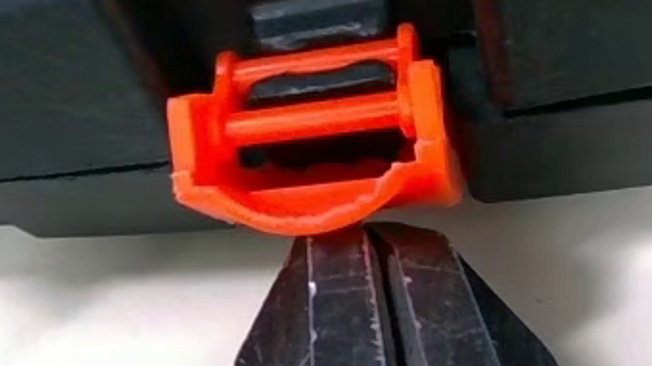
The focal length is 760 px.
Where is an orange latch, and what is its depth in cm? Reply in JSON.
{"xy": [315, 138], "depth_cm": 7.6}
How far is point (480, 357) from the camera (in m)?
0.07
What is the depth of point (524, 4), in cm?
6.9
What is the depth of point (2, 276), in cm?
13.6
